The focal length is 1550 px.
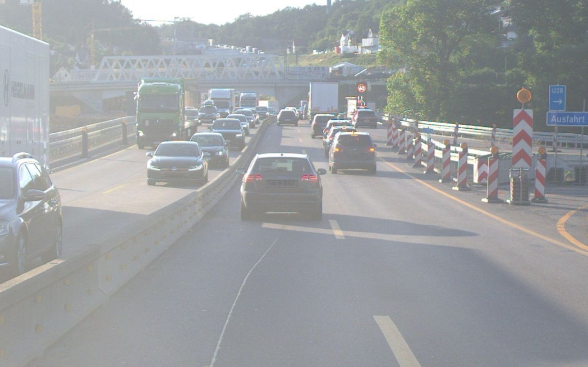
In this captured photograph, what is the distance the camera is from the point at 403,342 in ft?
42.1

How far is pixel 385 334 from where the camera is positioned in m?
13.5

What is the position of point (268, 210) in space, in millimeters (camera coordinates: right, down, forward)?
(-510, 556, 31302)

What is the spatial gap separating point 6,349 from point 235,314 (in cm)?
500

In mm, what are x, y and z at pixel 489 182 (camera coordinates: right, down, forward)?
(6311, -42, 49684)

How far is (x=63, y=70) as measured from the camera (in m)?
39.2

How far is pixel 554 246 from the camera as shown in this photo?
84.8 ft

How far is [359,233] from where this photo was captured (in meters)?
28.5

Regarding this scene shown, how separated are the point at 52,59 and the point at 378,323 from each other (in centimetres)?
2439

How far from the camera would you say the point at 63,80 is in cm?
3881

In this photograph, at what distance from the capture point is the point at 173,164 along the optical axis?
50.9 m

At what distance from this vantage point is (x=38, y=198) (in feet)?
62.6

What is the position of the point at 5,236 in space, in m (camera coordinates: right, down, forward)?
(-3.38, 0.61, 18.13)

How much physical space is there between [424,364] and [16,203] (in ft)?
28.1

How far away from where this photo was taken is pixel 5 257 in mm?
18155

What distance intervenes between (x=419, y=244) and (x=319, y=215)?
6.32 meters

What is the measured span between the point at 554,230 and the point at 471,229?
1.60m
